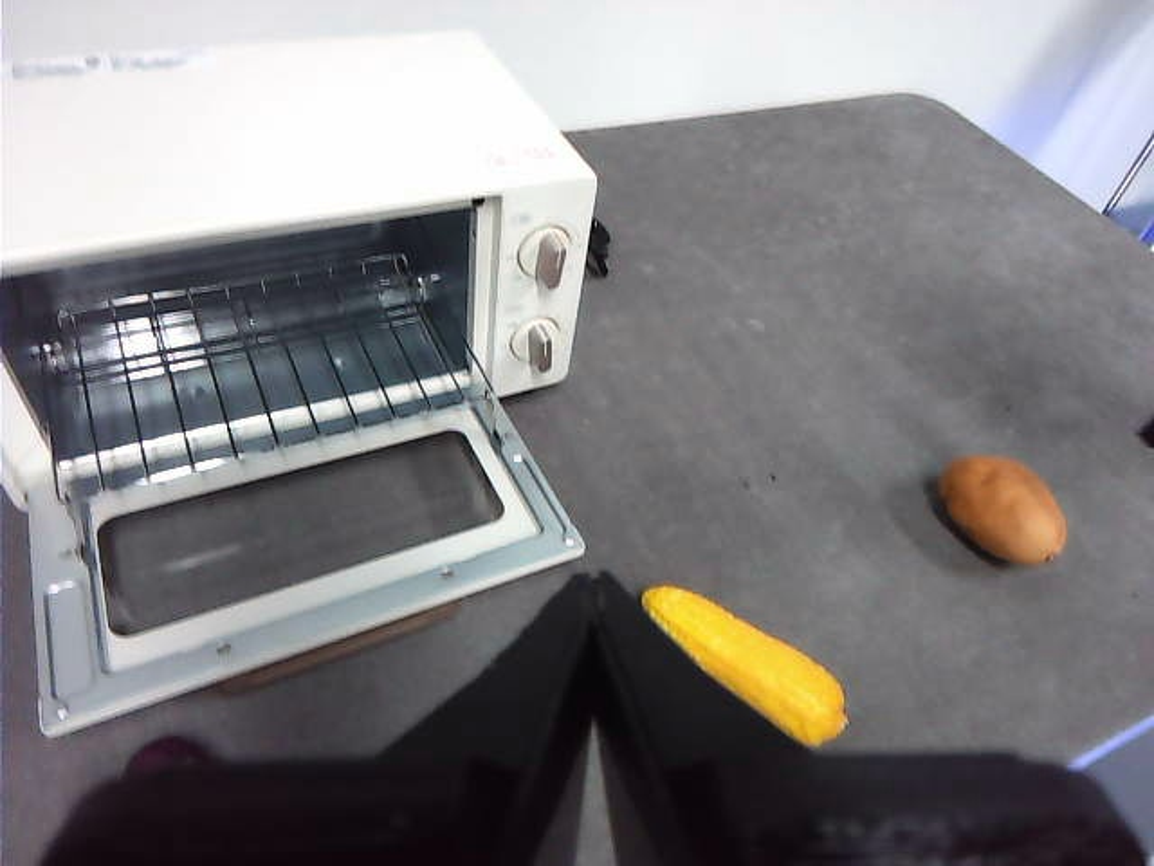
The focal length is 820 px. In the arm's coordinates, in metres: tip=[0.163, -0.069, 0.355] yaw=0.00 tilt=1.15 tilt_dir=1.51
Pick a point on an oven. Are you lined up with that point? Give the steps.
Oven: at (271, 128)
Where the gripper would land if it went straight down: below the image
Error right in the image ≈ -0.168 m
Error up in the image ≈ 0.392 m
Image right, in the arm's axes = (cos(yaw), sin(yaw)) = (cos(0.00), sin(0.00)) = (1.000, 0.000)
Image up, in the arm's axes = (-sin(yaw), cos(yaw)) = (0.000, 1.000)
Move = error right * image right + error up * image up = -0.168 * (1.000, 0.000) + 0.392 * (0.000, 1.000) = (-0.168, 0.392) m
New position = tip + move = (0.163, -0.069) + (-0.168, 0.392) = (-0.005, 0.323) m
Length of the move = sqrt((-0.168)^2 + 0.392^2) = 0.426 m
Lined up (within 0.02 m)? 0.426 >= 0.02, so no
